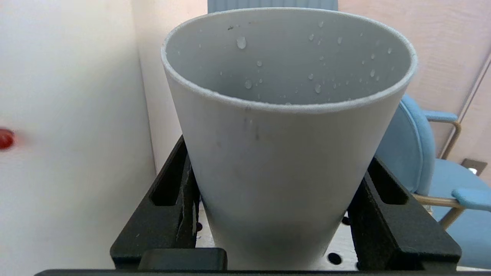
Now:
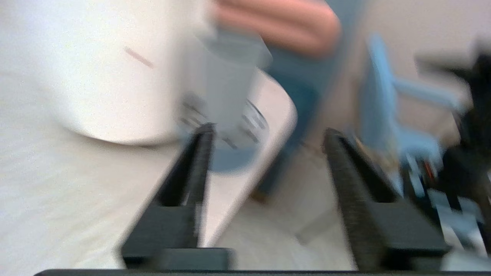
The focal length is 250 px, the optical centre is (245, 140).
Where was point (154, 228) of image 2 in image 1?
on the gripper
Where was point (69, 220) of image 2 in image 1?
out of view
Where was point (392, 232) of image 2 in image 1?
on the gripper
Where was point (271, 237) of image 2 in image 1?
out of view
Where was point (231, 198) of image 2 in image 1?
out of view
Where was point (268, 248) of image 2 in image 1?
out of view
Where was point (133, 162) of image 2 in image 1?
out of view
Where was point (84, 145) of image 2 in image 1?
out of view
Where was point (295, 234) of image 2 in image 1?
out of view
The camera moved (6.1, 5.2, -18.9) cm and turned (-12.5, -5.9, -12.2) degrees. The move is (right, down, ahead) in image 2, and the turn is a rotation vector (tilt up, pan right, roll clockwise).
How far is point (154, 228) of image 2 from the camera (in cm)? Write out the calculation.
Match in image 1: it moves with the camera, so can't triangulate
Depth by eye ≈ 7.6 cm
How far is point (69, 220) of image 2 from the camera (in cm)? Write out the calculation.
Match in image 1: out of view, so can't triangulate
Depth by eye ≈ 25.7 cm
